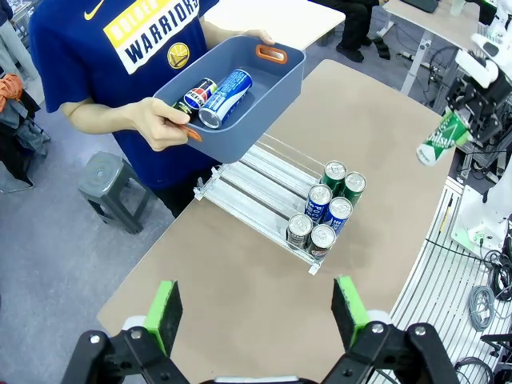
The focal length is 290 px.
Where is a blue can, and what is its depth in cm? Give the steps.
Position in the image: (340, 208)
Opposite edges: (330, 226), (346, 198)
Size in pixels = √((346 - 330)² + (226 - 198)²) = 32 px
Physical size ≈ 7.1 cm
Depth = focal length × physical size / size in pixels = 290 × 7.1 / 32 = 64.3 cm
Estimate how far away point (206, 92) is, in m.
0.532
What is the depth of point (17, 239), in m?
1.640
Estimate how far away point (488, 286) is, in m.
0.732
